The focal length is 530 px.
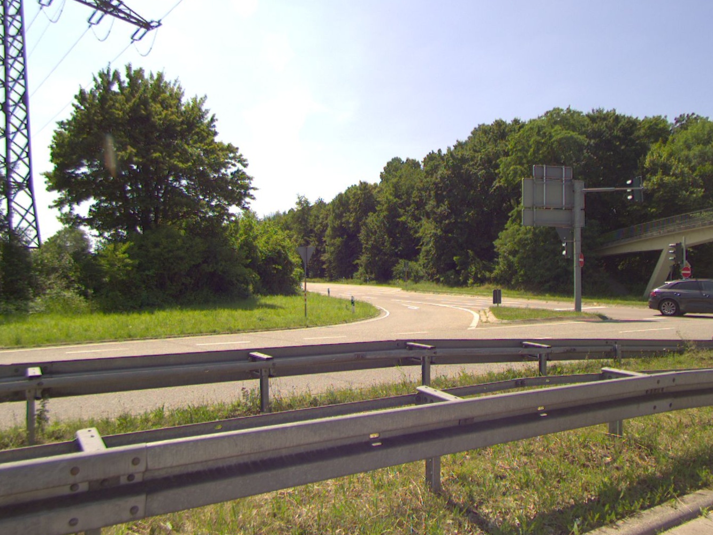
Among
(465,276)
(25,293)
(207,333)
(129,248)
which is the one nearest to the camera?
(207,333)

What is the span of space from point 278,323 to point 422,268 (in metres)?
58.3

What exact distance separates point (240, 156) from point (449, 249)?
42715 millimetres

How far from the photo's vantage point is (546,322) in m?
18.2

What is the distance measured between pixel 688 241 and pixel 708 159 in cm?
1120

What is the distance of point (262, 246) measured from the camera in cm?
3576

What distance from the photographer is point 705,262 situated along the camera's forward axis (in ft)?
157

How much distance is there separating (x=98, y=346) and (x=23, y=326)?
13.4ft

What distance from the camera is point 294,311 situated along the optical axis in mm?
21551

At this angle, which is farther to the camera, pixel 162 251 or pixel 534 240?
pixel 534 240

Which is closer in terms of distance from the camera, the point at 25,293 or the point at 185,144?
the point at 25,293

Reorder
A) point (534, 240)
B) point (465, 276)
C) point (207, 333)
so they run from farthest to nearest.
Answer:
point (465, 276) > point (534, 240) > point (207, 333)

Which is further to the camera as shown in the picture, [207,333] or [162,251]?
[162,251]

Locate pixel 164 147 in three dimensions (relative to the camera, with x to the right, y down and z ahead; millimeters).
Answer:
(-9212, -5500, 24952)

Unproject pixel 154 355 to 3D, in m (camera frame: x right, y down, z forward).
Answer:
(-4.02, 1.68, 10.41)

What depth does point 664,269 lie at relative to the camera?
168 feet

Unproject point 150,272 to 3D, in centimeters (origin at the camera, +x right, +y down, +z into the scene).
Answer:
(-893, 23, 2262)

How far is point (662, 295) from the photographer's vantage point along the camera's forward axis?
24411 millimetres

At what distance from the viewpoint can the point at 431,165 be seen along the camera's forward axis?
78455 millimetres

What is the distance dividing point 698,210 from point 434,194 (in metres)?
31.0

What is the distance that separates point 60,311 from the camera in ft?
58.3

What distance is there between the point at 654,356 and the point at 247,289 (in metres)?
22.2

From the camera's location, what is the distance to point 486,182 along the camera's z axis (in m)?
65.3
